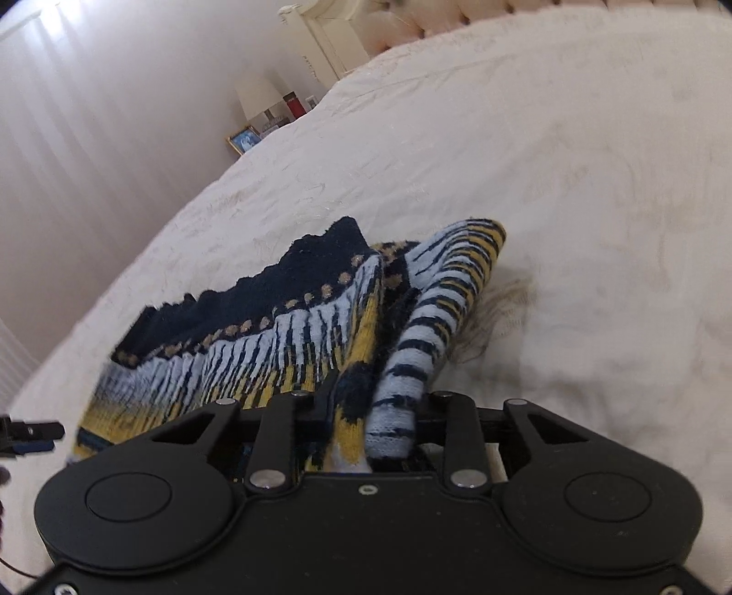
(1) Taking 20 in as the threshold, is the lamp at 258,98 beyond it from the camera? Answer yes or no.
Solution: yes
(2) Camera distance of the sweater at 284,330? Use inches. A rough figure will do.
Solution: 8 in
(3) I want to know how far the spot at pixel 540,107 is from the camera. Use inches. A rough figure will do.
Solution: 12 in
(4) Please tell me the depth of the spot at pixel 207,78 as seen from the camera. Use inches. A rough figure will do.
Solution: 47 in
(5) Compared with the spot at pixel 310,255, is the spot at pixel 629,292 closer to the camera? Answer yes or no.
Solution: yes
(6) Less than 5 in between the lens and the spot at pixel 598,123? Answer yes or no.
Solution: no
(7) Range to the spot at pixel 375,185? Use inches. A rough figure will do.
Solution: 13 in
